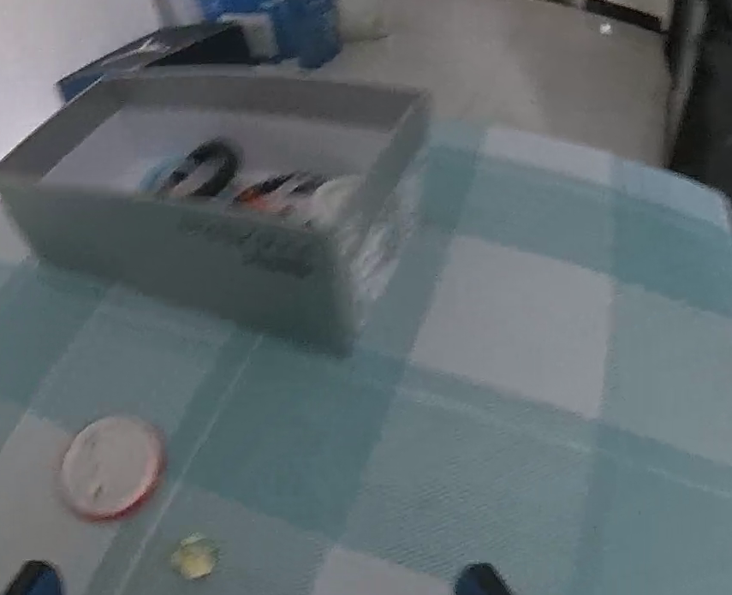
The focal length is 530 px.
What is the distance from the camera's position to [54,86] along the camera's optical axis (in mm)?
930

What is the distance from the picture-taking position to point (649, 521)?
0.148 meters

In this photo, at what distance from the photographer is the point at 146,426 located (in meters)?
0.175

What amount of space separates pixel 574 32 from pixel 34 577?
2.099 m

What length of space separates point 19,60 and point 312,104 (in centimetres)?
97.6

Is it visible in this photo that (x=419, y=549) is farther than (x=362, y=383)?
No

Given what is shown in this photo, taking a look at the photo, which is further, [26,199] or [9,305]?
[9,305]

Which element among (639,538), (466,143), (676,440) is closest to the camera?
(639,538)

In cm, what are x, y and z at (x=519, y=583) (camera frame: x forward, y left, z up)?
(13.8, -5.0, -8.2)

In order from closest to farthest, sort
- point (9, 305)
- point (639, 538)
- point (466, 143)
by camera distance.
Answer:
point (639, 538) < point (9, 305) < point (466, 143)

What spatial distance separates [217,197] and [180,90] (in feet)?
0.208

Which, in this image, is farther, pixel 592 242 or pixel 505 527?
pixel 592 242

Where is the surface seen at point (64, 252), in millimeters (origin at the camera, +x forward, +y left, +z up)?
(223, 141, 27)

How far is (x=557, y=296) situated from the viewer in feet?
0.698

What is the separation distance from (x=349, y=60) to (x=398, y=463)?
1.442 m

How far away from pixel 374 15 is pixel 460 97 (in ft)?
1.497

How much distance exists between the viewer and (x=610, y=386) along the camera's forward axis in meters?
0.183

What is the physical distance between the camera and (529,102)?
123.6 cm

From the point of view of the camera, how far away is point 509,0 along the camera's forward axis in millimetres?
1892

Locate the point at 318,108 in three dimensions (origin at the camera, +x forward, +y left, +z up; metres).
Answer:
(0.231, 0.018, 0.087)

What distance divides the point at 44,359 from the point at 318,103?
0.168 m

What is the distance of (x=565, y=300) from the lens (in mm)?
211

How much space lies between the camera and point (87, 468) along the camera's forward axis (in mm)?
164
